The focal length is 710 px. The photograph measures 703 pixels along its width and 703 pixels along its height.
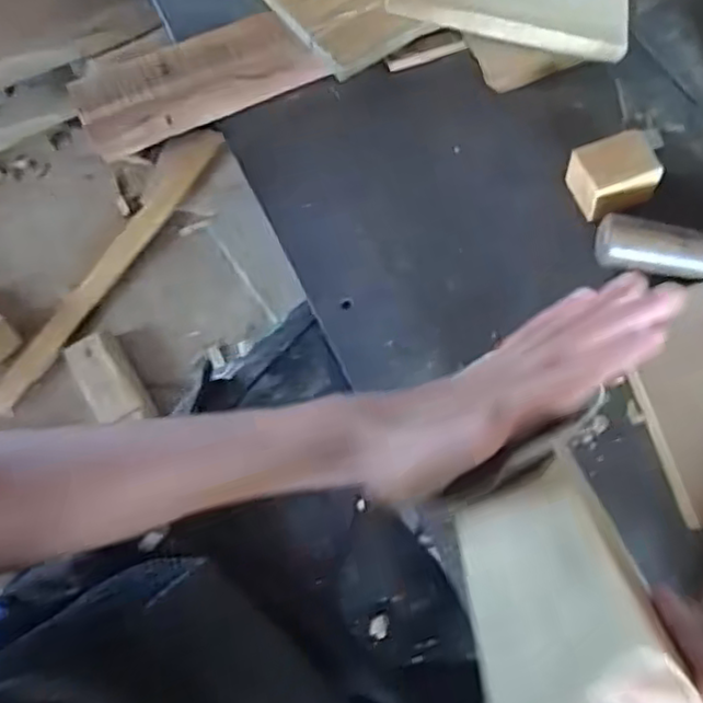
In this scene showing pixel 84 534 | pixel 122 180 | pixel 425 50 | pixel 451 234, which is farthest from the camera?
pixel 122 180

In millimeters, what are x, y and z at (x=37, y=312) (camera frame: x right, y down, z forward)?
(-519, -80, 1389)

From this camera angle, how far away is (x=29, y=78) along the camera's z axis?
1420mm

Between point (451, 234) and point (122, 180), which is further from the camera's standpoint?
point (122, 180)

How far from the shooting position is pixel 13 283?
55.35 inches

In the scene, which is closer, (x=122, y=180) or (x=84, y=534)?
(x=84, y=534)

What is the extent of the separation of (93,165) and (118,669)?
1.316 meters

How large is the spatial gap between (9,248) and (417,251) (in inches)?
45.94

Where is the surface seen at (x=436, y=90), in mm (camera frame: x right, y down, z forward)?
(65, -200, 524)

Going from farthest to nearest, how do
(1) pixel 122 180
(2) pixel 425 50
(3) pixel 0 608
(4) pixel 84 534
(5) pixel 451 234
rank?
1. (1) pixel 122 180
2. (2) pixel 425 50
3. (5) pixel 451 234
4. (3) pixel 0 608
5. (4) pixel 84 534

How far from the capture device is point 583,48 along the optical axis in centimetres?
48.3

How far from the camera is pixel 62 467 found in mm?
349

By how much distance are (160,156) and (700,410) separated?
1.245 m

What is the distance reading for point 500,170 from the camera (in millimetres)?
484

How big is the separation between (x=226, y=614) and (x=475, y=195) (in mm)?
288

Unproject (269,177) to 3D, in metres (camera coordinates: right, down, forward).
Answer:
(-0.052, -0.123, 0.508)

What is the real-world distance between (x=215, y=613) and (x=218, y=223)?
107.9cm

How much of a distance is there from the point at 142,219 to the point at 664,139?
1106 mm

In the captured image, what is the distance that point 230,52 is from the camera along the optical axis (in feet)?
1.724

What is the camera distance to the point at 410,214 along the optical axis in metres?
0.482

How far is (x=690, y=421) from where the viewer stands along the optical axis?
15.44 inches

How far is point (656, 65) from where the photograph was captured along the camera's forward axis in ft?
1.654

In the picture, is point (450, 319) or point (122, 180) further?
point (122, 180)
